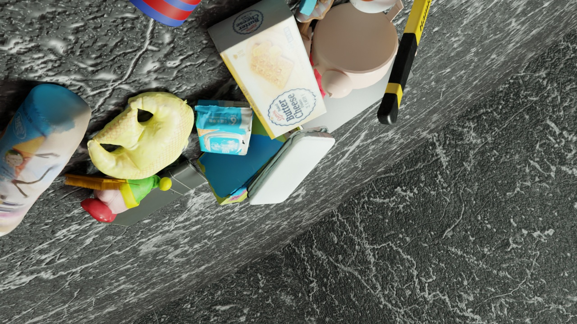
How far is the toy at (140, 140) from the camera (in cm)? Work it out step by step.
Opposite edges: (180, 98), (107, 174)
Real span ~ 16.3 cm
Span in the image = sqrt((180 - 107)**2 + (174 - 98)**2) = 105 px
Focal length ~ 410 px
Distance = focal length * real span / span in the image = 410 * 16.3 / 105 = 63.6 cm
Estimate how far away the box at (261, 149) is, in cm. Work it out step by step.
Opposite edges: (212, 191), (290, 134)
Real span ~ 19.5 cm
Span in the image = sqrt((290 - 212)**2 + (191 - 134)**2) = 97 px
Distance = focal length * real span / span in the image = 410 * 19.5 / 97 = 82.4 cm
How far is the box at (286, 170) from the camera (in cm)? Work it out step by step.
Opposite edges: (321, 127), (253, 205)
Real span ~ 19.4 cm
Span in the image = sqrt((321 - 253)**2 + (205 - 127)**2) = 103 px
Distance = focal length * real span / span in the image = 410 * 19.4 / 103 = 77.2 cm
